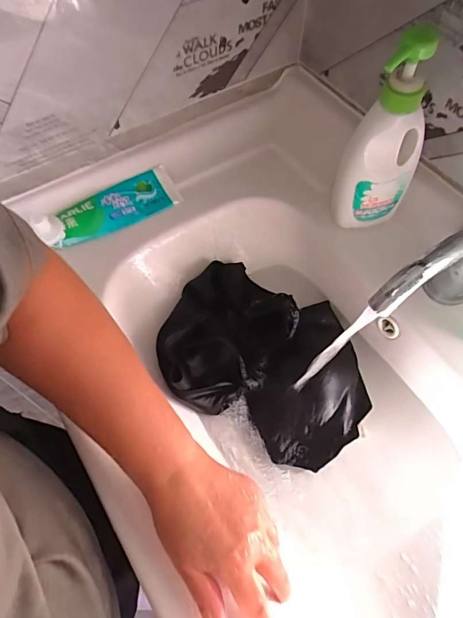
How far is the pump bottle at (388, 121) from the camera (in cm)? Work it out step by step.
Edges: (434, 26), (348, 228)
Actual span ~ 22.0 cm
Span in the image = sqrt((434 - 348)**2 + (228 - 26)**2) = 220 px
Focal length ~ 430 px
Distance = focal length * actual span / span in the image = 430 * 22.0 / 220 = 43.0 cm
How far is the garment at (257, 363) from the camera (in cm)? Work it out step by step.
Edges: (170, 312), (359, 435)
Actual span ~ 25.7 cm
Span in the image = sqrt((359 - 170)**2 + (435 - 312)**2) = 225 px
Distance = focal length * actual span / span in the image = 430 * 25.7 / 225 = 49.1 cm
